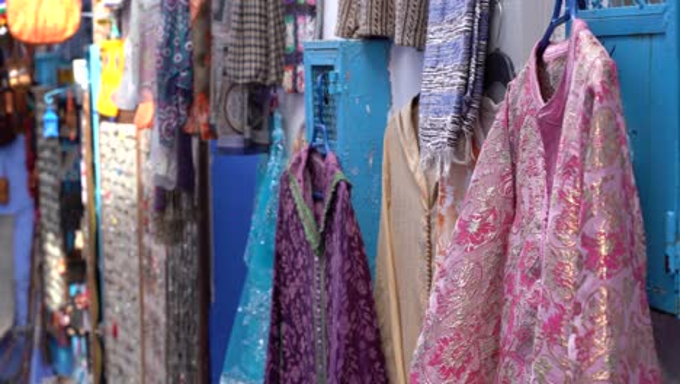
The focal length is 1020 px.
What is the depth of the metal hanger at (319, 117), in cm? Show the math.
Endpoints: (319, 74), (325, 154)
Real span ~ 18.9 cm
Apparent span = sqrt((325 - 319)**2 + (154 - 74)**2) = 80 px
Distance from the camera = focal length * real span / apparent span = 1020 * 18.9 / 80 = 241.0 cm
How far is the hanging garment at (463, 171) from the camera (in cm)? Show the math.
Endpoints: (493, 101), (432, 269)
Real span ~ 35.0 cm
Apparent span = sqrt((493 - 432)**2 + (269 - 101)**2) = 179 px
Distance from the camera = focal length * real span / apparent span = 1020 * 35.0 / 179 = 199.4 cm
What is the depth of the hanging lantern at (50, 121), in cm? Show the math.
Endpoints: (50, 108), (50, 137)
Real span ~ 17.9 cm
Apparent span = 137 - 108 = 29 px
Distance from the camera = focal length * real span / apparent span = 1020 * 17.9 / 29 = 629.6 cm
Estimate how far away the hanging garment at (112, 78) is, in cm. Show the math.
Endpoints: (113, 38), (108, 117)
Real span ~ 35.6 cm
Apparent span = sqrt((113 - 108)**2 + (117 - 38)**2) = 79 px
Distance from the camera = focal length * real span / apparent span = 1020 * 35.6 / 79 = 459.6 cm
